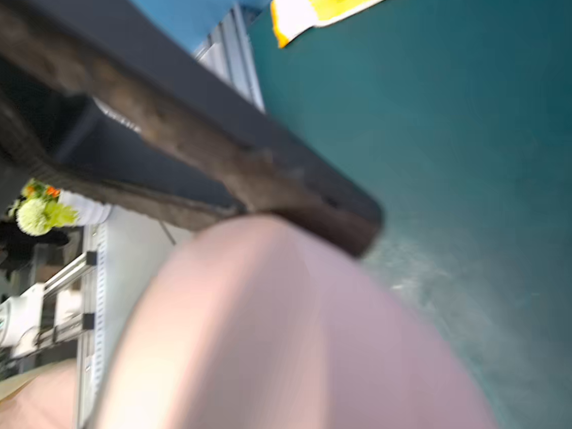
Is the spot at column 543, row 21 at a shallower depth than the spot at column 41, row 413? yes
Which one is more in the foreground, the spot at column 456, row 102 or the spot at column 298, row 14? the spot at column 456, row 102
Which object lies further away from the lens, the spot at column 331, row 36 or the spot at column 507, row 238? the spot at column 331, row 36
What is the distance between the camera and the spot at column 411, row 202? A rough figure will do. 13 inches
